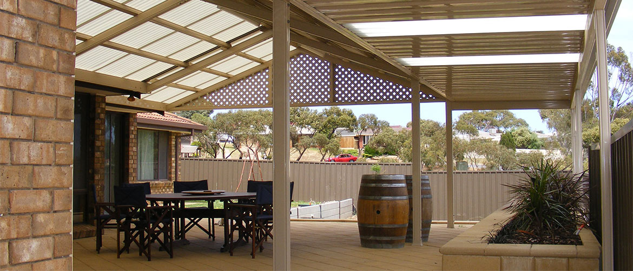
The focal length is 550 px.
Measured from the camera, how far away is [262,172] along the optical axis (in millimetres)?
15055

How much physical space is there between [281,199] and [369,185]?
9.09ft

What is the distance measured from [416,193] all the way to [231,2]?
3.21 m

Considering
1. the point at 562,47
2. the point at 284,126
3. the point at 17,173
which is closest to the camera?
the point at 17,173

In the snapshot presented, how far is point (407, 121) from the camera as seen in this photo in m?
32.6

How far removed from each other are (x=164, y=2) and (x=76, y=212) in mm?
3559

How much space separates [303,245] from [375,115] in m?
19.2

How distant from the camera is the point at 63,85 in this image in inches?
64.7

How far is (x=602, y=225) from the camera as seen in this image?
349 cm

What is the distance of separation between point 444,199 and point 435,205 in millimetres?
265

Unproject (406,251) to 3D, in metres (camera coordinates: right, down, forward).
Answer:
(1.02, 1.33, 6.24)

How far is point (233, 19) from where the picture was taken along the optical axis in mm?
8125

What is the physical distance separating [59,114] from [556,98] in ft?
27.5

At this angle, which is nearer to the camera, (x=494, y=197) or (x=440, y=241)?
(x=440, y=241)

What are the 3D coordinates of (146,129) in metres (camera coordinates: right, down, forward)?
(-3.67, -0.12, 11.79)

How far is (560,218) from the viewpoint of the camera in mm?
5008

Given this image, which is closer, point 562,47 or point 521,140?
point 562,47

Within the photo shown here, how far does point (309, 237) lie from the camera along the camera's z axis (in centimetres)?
756

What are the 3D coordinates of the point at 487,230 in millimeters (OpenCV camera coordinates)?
(1643, 914, 5250)

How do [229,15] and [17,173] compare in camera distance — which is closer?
[17,173]

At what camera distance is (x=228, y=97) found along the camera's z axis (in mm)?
10555

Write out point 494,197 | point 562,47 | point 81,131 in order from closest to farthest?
point 562,47 < point 81,131 < point 494,197

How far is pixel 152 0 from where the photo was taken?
670 centimetres
